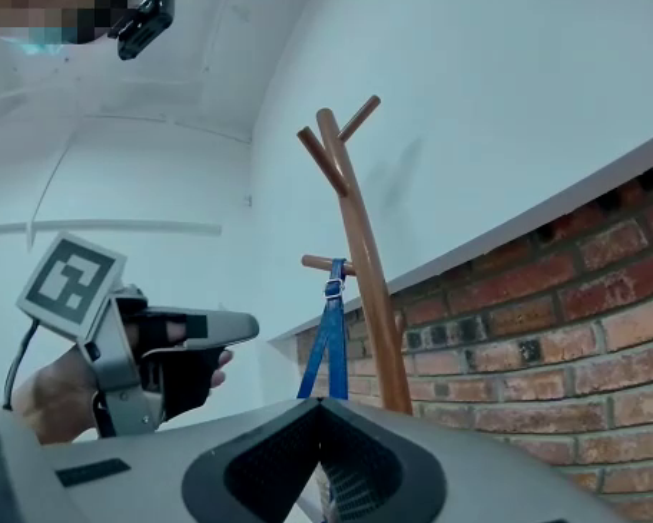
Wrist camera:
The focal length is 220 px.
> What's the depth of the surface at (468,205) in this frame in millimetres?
About 248 mm
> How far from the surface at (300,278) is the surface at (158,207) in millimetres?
About 1087 mm
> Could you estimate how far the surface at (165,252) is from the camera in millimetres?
About 1030 mm
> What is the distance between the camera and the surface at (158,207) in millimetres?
About 1109 mm
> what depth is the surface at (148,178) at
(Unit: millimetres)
About 1147 mm
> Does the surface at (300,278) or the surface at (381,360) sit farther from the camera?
The surface at (300,278)
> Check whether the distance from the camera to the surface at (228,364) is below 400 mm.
No
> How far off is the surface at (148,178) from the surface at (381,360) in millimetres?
About 1654 mm
